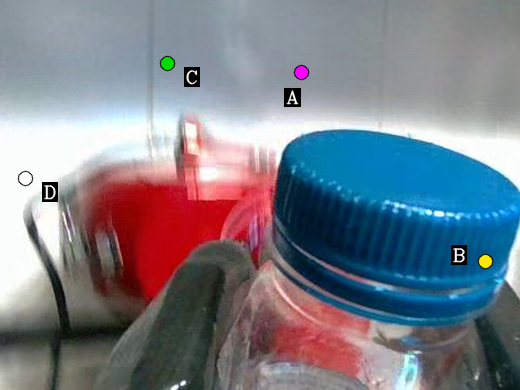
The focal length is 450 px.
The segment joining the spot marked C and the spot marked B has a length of 45.9 centimeters.
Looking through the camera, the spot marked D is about 43.2 centimeters away.
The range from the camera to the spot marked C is 47.3 centimeters.
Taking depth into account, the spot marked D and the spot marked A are 31.2 centimeters apart.
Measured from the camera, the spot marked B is 5.5 centimeters away.
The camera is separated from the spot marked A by 52.5 centimeters.
